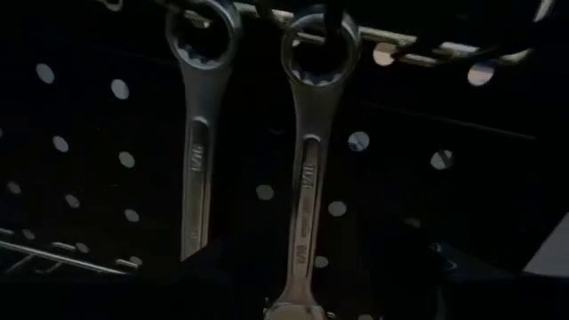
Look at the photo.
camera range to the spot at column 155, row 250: 15.0 cm
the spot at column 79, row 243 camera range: 15.7 cm
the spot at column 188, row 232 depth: 12.1 cm
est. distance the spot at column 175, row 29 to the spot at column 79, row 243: 13.6 cm
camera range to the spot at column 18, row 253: 16.1 cm
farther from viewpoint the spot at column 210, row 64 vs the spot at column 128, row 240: the spot at column 128, row 240
